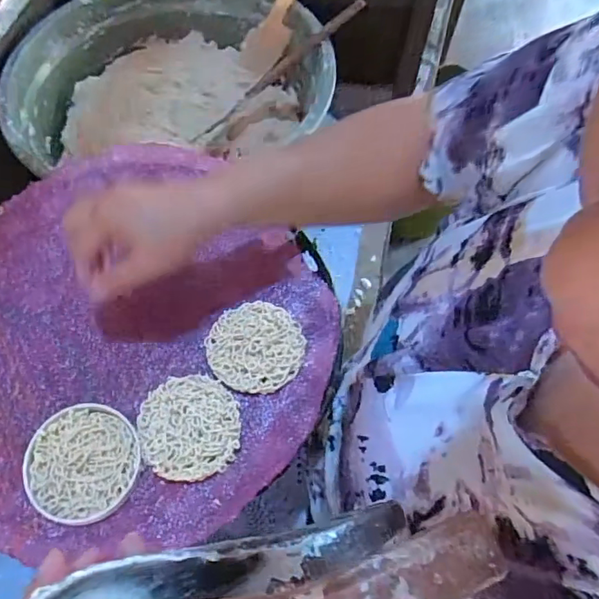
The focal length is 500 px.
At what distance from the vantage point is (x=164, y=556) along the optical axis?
0.184 meters

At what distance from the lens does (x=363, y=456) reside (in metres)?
0.331

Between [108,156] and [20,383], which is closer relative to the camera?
[20,383]

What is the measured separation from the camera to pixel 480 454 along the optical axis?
0.269 meters

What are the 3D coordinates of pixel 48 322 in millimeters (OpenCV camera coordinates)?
(-221, 21, 420)

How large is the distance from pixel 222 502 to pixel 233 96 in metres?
0.562

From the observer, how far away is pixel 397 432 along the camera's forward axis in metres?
0.322

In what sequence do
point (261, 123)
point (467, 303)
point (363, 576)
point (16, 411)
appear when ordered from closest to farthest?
point (363, 576) < point (467, 303) < point (16, 411) < point (261, 123)

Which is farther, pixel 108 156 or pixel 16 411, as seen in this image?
pixel 108 156

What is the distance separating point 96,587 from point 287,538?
7.8 cm

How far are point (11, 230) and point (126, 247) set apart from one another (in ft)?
0.612

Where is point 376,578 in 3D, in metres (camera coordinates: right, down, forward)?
(0.024, 0.088, 0.157)

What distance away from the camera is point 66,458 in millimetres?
354

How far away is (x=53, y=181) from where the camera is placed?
1.606 ft

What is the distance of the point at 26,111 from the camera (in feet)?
2.160

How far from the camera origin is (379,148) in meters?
0.387

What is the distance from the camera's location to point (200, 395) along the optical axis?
15.19 inches

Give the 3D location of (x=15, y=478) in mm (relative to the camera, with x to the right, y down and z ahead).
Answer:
(-215, 136, 351)

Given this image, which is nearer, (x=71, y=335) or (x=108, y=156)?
(x=71, y=335)

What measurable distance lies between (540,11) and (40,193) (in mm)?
2468

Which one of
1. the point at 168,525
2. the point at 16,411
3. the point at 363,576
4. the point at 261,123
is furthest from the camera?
the point at 261,123

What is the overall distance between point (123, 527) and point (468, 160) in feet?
1.149

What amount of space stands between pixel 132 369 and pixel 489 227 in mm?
283
